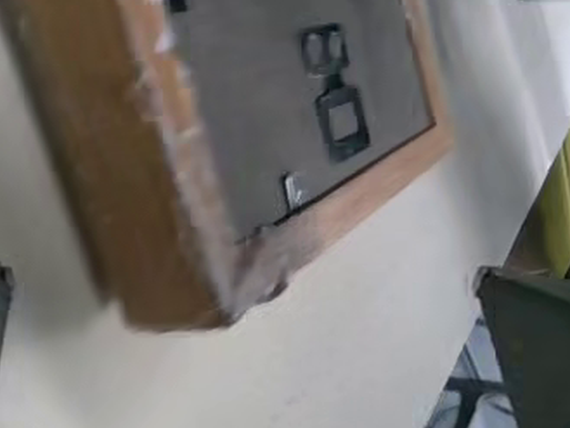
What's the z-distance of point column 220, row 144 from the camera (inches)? 4.3 in
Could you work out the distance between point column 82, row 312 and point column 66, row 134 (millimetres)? 29 mm
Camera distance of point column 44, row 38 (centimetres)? 10.0 cm
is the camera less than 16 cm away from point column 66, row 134 yes
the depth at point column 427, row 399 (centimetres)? 21.7 cm
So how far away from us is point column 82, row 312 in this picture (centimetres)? 10.8 cm
